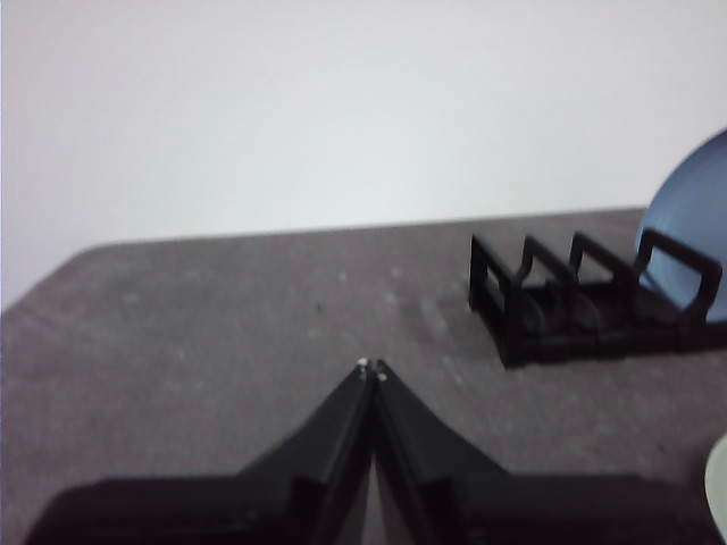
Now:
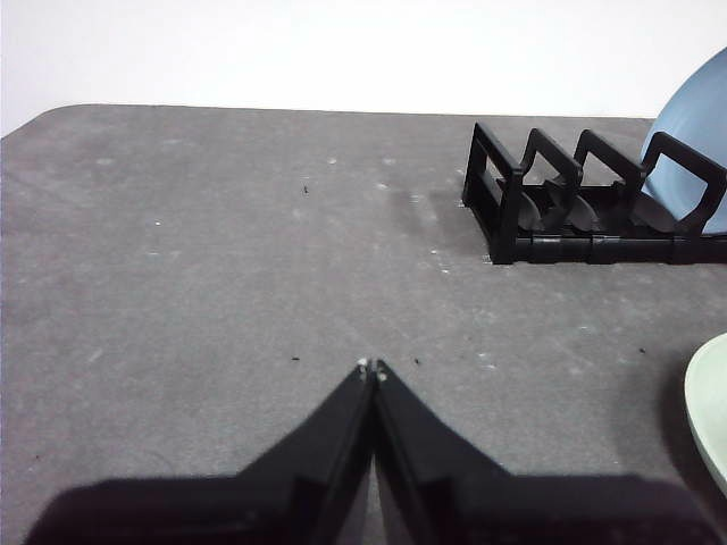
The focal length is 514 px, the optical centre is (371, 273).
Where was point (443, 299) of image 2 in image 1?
[459, 410]
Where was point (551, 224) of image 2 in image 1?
[556, 325]
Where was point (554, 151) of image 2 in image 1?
[549, 256]
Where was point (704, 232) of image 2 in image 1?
[708, 320]
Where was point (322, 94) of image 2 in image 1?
[329, 215]
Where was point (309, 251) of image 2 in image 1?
[325, 370]
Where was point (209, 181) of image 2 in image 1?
[228, 308]
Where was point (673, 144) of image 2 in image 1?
[663, 239]
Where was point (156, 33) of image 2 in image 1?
[177, 176]
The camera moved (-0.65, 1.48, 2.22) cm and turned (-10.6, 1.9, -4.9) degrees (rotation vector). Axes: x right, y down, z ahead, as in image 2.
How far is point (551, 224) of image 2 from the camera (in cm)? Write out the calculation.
Match in image 1: (556, 325)
Lens distortion: small
Corrected for the turn = (556, 325) rotated by (10.6, -1.9, 4.9) degrees = (535, 244)
Parallax in y = 244 - 224 = 20 px
Pixels from centre = 244 - 273 = -29 px
Depth = (focal length * move down - pixels from centre * move ahead) / parallax = (514 * 1.48 - (-29) * 2.22) / 20 = (760.72 - (-64.38)) / 20 = 825.1 / 20 = 41.3 cm
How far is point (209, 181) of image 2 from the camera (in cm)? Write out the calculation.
Match in image 1: (228, 308)
Lens distortion: small
Corrected for the turn = (228, 308) rotated by (10.6, -1.9, 4.9) degrees = (210, 199)
Parallax in y = 199 - 181 = 18 px
Pixels from centre = 199 - 273 = -74 px
Depth = (focal length * move down - pixels from centre * move ahead) / parallax = (514 * 1.48 - (-74) * 2.22) / 18 = (760.72 - (-164.28)) / 18 = 925 / 18 = 51.4 cm
